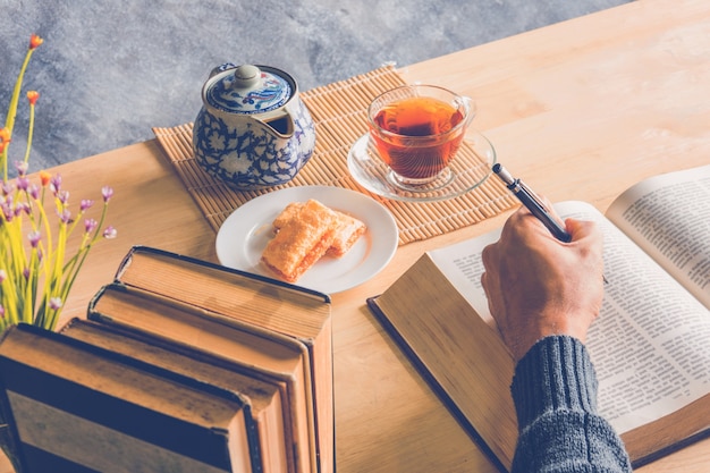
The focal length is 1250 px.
Question: Would you say the blue and white porcelain teapot is wider than 0.3 meters?
[A] Yes
[B] No
Answer: B

Question: How long is the white plate from one end to the other?
[A] 0.35 meters
[B] 0.16 meters
Answer: B

Question: How wide does the hand have to open to take the glass teacup?
[A] 0.06 meters
[B] 0.09 meters
Answer: B

Question: What would the glass saucer measure tip to tip?
[A] 0.07 meters
[B] 0.02 meters
[C] 0.14 meters
[D] 0.04 meters
Answer: C

Question: What's the camera depth reading for the glass saucer?
[A] 0.56 meters
[B] 1.21 meters
Answer: B

Question: Give me the depth of the blue and white porcelain teapot.
[A] 0.59 meters
[B] 1.17 meters
[C] 1.63 meters
[D] 0.83 meters
Answer: B

